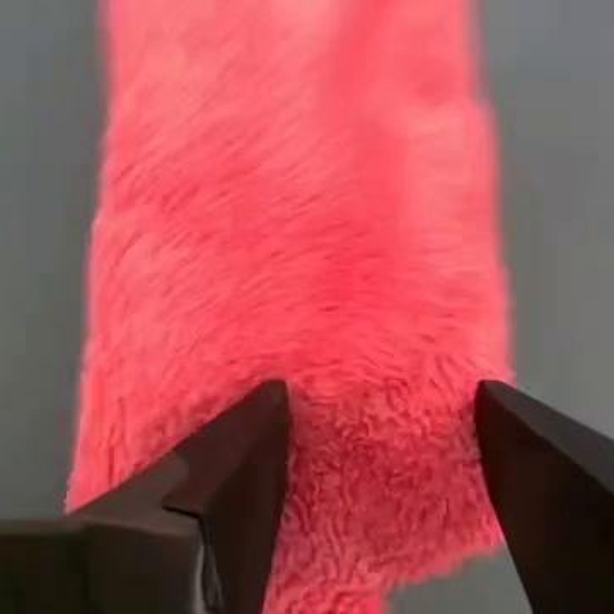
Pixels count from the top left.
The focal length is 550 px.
[request] What is the vertical displacement of the towel @ <297, 266> from the gripper axis in the tool frame (inches)? Use signs: + is down.
[reply] -1.0
[request] Tell me the sideways distance I'd have to cover to line up with the towel @ <297, 266>. Give it in inches. Use signs: + is left.
[reply] +0.7
[request] camera to the towel @ <297, 266> distance pls
Give it in inches.
[reply] 4.4
